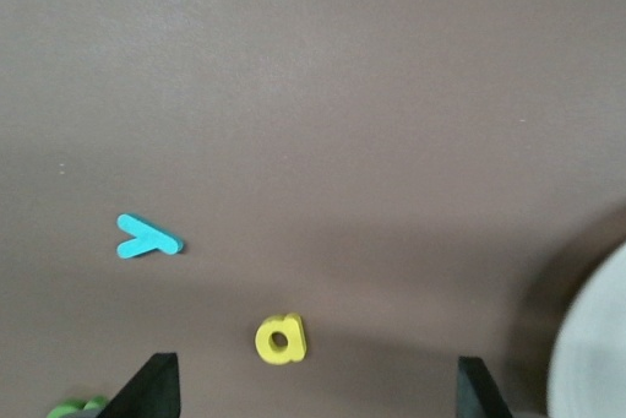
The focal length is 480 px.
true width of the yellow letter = 2.7 cm.
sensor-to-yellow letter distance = 25.3 cm.
